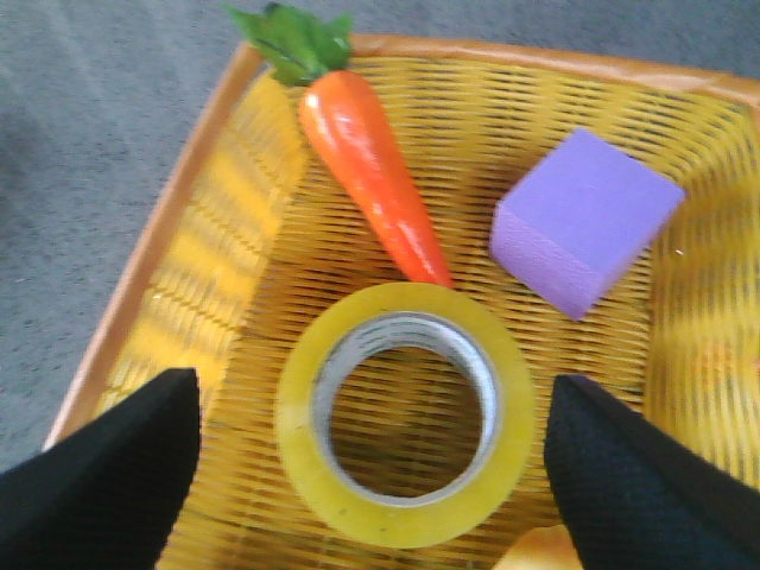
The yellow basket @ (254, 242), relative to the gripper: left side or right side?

Left, I think.

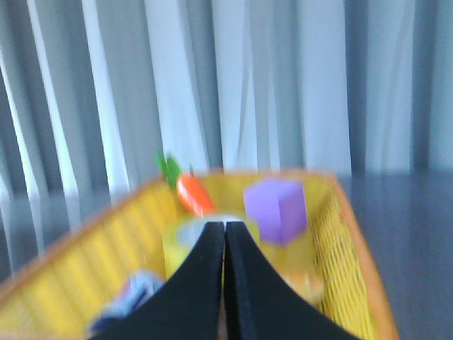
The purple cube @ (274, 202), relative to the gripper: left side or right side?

Right, I think.

